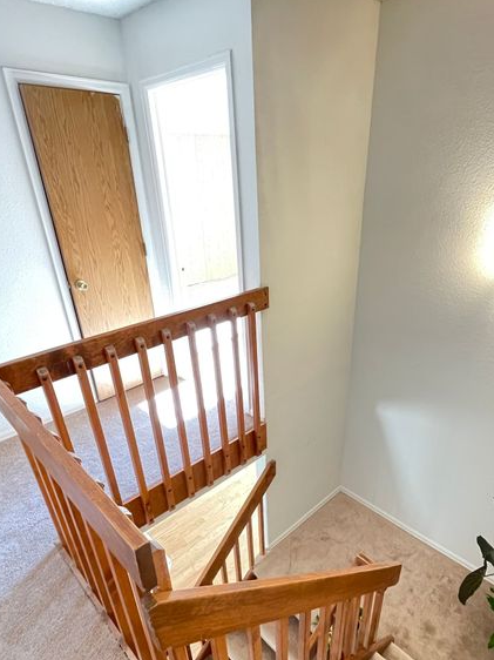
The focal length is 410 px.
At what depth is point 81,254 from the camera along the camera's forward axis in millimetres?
3081

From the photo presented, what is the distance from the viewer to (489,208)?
2.18 m

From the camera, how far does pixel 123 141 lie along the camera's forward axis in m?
3.14

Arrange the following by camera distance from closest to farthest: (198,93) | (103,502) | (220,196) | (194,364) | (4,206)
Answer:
(103,502) → (194,364) → (4,206) → (198,93) → (220,196)

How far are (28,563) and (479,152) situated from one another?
297 cm

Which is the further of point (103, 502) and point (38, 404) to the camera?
point (38, 404)

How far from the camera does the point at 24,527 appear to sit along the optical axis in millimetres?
2078

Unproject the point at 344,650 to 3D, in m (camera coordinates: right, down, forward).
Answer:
(0.48, 1.59, 1.80)

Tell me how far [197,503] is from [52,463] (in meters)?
2.30

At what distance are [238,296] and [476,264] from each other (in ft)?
4.40

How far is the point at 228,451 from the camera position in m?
2.37

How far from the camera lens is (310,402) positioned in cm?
284

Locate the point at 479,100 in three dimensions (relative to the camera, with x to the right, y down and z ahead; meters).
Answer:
(1.15, -1.10, 2.13)

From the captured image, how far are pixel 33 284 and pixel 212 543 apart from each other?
7.27ft

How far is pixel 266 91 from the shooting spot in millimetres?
2030

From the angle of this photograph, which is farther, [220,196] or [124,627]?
[220,196]

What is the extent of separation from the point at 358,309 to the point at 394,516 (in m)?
1.73

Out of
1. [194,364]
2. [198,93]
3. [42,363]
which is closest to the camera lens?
[42,363]

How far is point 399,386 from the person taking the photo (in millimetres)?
2814

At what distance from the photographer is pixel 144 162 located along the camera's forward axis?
3173mm

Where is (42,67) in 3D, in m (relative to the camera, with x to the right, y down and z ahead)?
(-1.22, -1.54, 2.75)

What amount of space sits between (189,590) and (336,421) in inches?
95.1

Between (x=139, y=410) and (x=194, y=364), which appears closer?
(x=194, y=364)
